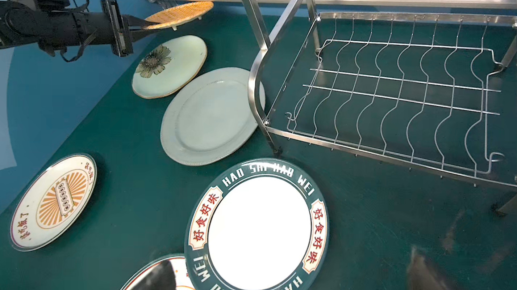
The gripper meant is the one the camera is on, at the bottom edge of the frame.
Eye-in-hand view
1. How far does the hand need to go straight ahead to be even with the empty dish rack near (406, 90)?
Approx. 13.4 in
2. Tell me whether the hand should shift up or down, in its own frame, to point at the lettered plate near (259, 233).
Down
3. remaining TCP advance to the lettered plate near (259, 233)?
Approx. 7.4 in
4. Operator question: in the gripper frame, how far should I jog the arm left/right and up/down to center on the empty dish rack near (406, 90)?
Right 8.3 in, down 1.7 in
